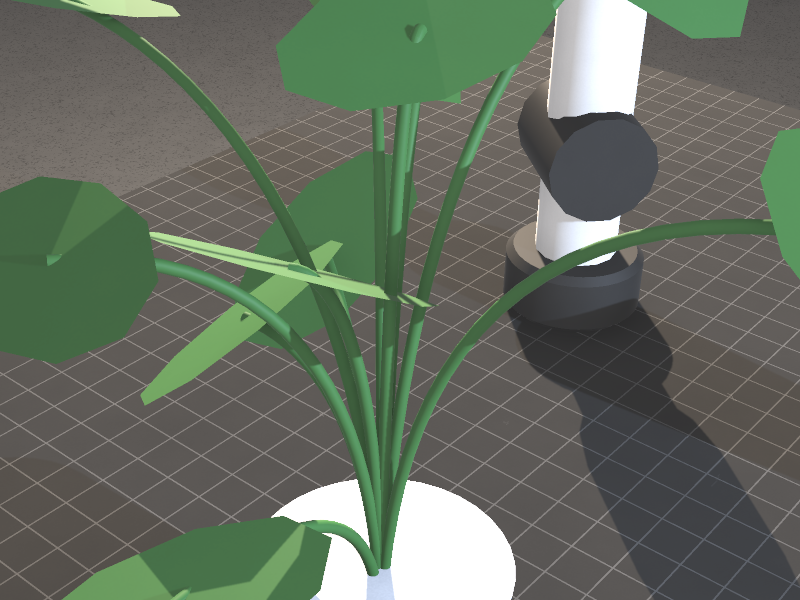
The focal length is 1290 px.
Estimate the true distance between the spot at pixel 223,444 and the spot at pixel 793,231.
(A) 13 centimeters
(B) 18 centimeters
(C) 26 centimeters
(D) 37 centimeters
(D)

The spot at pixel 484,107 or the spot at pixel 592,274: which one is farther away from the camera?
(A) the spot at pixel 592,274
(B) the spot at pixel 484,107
(A)

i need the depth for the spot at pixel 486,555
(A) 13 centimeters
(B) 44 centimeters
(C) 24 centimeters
(B)

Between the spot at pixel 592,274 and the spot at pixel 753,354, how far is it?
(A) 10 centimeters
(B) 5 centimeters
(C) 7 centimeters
(A)

